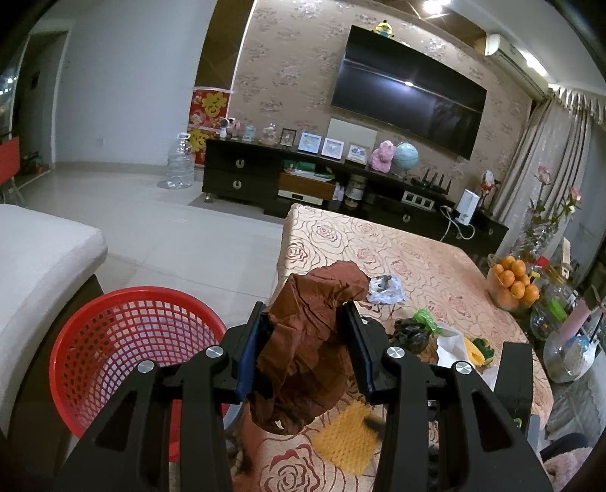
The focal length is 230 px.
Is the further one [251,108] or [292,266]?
[251,108]

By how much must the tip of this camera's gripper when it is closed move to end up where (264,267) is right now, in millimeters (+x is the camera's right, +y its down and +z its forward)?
(-177, 36, 937)

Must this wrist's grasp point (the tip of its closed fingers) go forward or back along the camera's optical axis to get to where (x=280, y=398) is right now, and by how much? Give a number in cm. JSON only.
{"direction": "back", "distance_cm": 3.2}

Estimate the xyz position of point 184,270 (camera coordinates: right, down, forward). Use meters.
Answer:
(-0.510, 0.081, 0.915)

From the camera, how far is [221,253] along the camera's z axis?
1.07 m

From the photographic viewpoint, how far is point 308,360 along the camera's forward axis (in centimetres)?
10.3

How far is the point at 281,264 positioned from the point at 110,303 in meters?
0.35

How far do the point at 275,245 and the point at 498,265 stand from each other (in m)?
1.02

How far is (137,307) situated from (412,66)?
1.96 meters

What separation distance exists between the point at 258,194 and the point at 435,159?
1.45 m

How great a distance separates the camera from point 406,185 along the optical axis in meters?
1.34

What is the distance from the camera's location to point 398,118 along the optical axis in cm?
140.1

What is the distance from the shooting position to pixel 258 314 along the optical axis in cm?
10.6

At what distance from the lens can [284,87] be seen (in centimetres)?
142.8

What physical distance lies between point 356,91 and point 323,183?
0.72 metres

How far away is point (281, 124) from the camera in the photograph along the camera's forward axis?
62.45 inches

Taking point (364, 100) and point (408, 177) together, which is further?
point (408, 177)

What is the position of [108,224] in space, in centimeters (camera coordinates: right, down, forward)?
(-115.9, -16.2, 102.9)

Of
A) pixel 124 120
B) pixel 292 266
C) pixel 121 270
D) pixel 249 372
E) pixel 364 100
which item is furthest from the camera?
pixel 124 120

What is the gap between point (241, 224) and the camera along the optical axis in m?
1.34

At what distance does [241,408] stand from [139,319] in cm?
20.0

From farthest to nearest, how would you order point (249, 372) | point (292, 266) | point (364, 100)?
1. point (364, 100)
2. point (292, 266)
3. point (249, 372)

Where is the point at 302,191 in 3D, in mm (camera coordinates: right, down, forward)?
(-1, -385, 1467)

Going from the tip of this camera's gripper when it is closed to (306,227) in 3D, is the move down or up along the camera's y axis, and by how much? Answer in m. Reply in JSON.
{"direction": "up", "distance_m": 0.096}

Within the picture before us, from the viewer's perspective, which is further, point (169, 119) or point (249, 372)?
point (169, 119)

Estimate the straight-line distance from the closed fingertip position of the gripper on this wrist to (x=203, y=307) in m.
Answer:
0.15

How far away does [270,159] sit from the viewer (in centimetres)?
132.6
